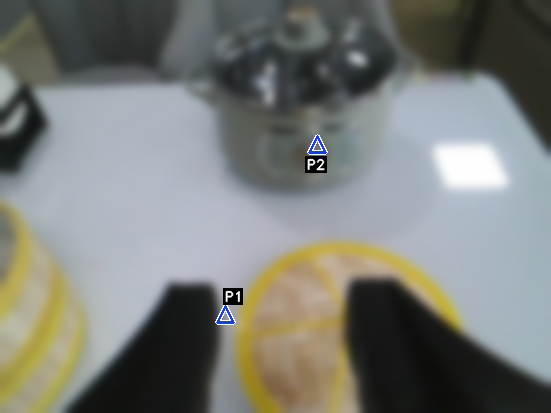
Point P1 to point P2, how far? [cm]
About 21.6 cm.
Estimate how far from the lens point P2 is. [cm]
About 49.0 cm.
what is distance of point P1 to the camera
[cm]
About 46.1 cm.
